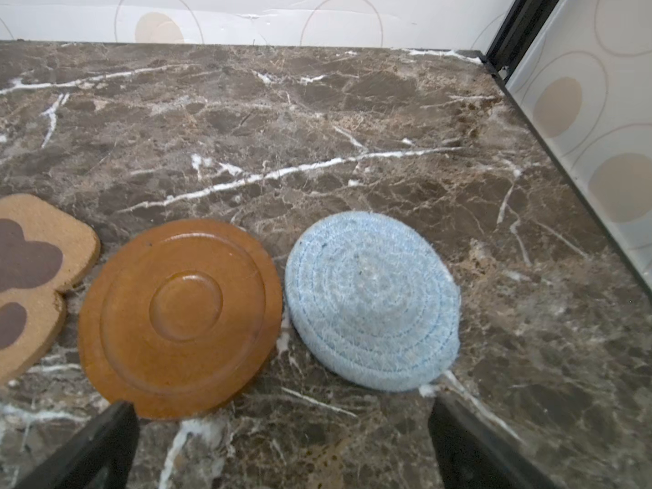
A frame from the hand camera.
1. Between pixel (x=463, y=62) and pixel (x=335, y=365), which is further from where the shot was taken?
pixel (x=463, y=62)
2. Distance of pixel (x=90, y=393) from the lens? Report lengths in millimeters. No need to be exact. Write numbers in words.
one hundred forty millimetres
3. Which one is closer up, pixel (x=635, y=152) or pixel (x=381, y=485)?
pixel (x=381, y=485)
4. If I'm looking through this camera, how far away is pixel (x=239, y=284)? Report lengths in millimeters. No need to be exact. Write numbers in words.
one hundred seventy-six millimetres
5. Tell me the distance from the viewpoint to pixel (x=607, y=238). Report lengths in millimeters. No need to be exact. Write numbers in words.
two hundred forty-nine millimetres
6. Pixel (x=381, y=485) from pixel (x=607, y=238), distance? Report lengths in millimeters. No need to be exact. Write numbers in words.
two hundred twenty-nine millimetres
